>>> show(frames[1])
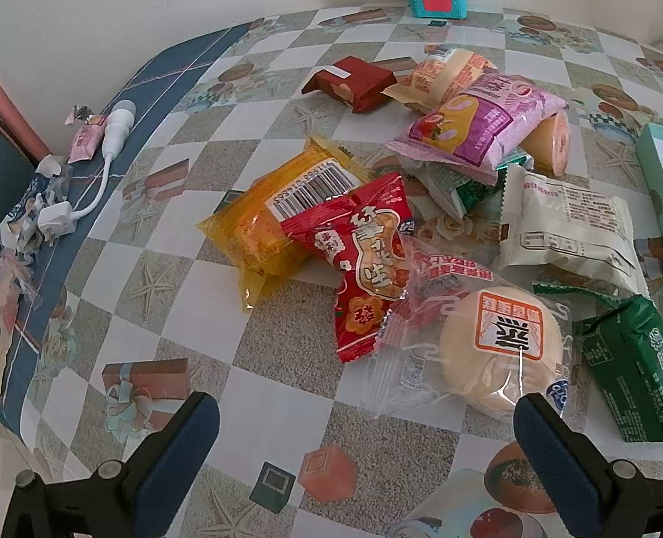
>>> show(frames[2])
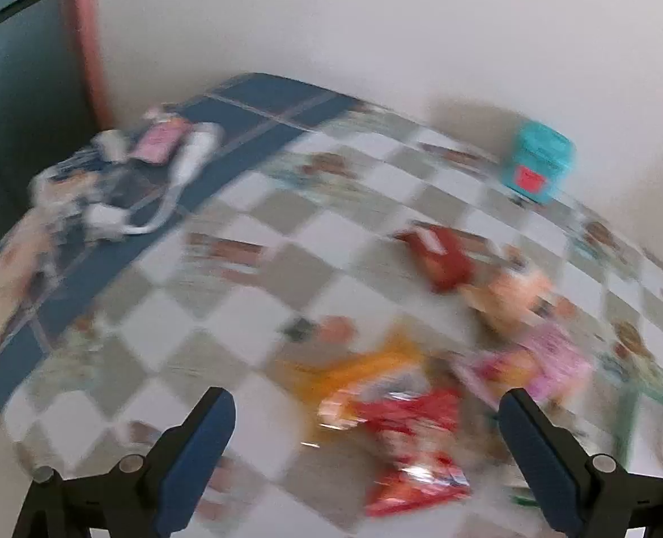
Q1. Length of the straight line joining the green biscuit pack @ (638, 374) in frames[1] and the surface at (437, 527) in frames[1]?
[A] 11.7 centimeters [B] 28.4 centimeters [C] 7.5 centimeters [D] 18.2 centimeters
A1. A

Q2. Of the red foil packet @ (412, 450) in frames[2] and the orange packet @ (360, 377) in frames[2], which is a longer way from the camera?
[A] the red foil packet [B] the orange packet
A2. B

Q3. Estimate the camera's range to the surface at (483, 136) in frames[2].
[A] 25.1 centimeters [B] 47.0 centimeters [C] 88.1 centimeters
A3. B

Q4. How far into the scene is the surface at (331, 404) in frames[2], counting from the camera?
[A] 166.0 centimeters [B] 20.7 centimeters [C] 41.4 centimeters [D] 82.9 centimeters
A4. B

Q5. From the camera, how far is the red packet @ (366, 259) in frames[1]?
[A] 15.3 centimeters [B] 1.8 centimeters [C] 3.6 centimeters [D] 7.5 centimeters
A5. A

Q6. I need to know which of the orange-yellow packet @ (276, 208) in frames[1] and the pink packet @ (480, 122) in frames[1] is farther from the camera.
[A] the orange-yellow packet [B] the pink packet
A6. A

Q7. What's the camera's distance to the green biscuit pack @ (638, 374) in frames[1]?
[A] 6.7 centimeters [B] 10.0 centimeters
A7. B

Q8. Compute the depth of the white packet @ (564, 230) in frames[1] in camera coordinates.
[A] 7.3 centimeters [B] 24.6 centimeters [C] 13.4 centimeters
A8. C

